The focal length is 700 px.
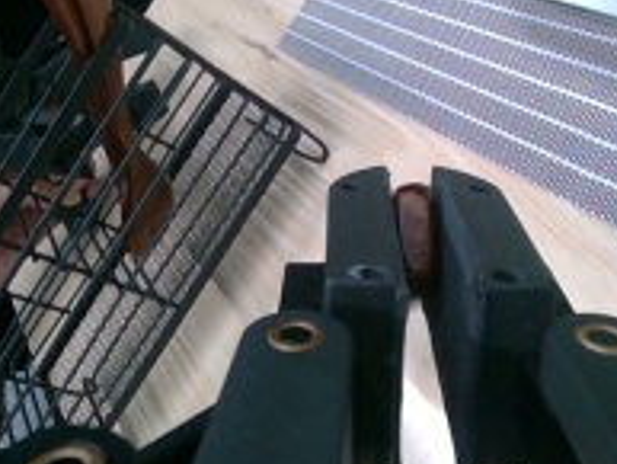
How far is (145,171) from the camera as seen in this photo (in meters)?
0.333

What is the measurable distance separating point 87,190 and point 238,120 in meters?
0.117

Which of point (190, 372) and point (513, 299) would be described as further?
point (190, 372)

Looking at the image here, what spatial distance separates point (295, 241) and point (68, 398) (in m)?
0.179

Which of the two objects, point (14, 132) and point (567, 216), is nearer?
point (567, 216)

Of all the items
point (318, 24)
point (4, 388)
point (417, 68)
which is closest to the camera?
point (417, 68)

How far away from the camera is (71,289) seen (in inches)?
19.43

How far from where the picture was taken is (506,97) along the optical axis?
11.31 inches

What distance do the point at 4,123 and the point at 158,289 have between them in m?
0.133

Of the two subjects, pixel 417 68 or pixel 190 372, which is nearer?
pixel 417 68

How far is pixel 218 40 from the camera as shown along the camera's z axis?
18.61 inches

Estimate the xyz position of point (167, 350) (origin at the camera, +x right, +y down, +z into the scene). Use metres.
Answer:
(-0.076, 0.064, 0.391)

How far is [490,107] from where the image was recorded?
29.2cm

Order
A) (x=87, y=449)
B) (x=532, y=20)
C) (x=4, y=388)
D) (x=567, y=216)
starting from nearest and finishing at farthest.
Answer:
1. (x=87, y=449)
2. (x=567, y=216)
3. (x=532, y=20)
4. (x=4, y=388)

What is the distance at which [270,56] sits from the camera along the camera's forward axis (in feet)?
1.384

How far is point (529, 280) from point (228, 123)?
36.8 cm

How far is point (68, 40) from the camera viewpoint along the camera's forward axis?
260 mm

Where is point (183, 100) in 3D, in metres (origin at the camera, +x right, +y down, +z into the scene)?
(-0.084, -0.090, 0.473)

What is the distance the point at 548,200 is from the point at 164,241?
24.7 cm

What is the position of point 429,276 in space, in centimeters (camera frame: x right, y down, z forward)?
(1.7, 0.6, 9.9)

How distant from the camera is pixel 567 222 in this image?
25.1 cm

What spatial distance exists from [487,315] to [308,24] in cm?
35.8

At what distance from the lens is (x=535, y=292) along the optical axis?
0.073 metres
